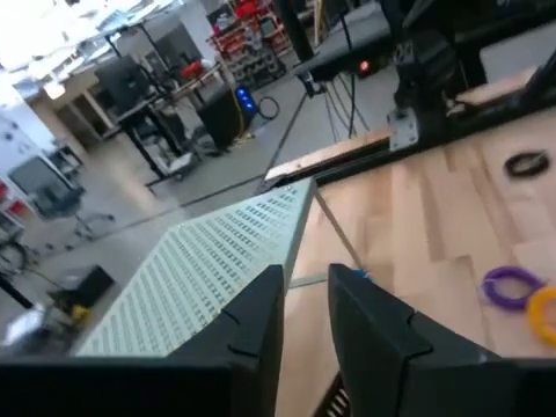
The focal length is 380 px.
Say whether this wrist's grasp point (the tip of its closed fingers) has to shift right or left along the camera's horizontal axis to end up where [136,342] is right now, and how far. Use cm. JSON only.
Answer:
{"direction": "left", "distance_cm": 13.8}

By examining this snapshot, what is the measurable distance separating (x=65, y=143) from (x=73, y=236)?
1446mm

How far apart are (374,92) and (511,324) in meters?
3.46

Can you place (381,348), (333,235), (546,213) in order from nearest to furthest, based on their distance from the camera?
1. (381,348)
2. (546,213)
3. (333,235)

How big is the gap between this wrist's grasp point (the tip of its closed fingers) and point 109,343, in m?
0.32

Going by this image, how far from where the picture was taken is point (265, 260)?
344 millimetres

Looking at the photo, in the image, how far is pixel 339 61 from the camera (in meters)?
1.06

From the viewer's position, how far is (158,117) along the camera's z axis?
14.831 feet

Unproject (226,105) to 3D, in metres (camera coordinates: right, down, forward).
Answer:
(-0.646, -1.280, 4.684)

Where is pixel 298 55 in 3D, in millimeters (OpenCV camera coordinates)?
(61, -463, 1133)

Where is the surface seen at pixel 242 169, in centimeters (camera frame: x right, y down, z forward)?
(-37.0, -40.3, 390.8)

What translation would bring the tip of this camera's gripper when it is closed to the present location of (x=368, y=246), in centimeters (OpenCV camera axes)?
(12.0, 3.3, 42.3)

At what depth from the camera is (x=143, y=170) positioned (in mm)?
5520

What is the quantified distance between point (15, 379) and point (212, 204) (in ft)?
11.73

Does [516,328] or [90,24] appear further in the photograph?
[90,24]

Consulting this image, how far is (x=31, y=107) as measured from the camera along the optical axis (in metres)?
5.11

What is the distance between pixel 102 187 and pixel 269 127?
9.139ft

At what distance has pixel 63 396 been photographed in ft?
0.11

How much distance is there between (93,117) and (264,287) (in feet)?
19.95

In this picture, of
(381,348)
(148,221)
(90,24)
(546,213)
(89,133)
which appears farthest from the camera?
(89,133)

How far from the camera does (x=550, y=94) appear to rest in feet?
1.90

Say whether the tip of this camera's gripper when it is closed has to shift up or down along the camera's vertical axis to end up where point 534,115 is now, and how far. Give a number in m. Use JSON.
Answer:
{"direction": "up", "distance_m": 0.165}

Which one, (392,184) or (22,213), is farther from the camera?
(22,213)

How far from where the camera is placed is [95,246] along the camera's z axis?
4305 millimetres

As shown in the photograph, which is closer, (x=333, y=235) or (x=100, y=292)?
(x=333, y=235)

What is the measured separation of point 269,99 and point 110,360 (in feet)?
17.76

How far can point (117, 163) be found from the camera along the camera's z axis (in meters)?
5.65
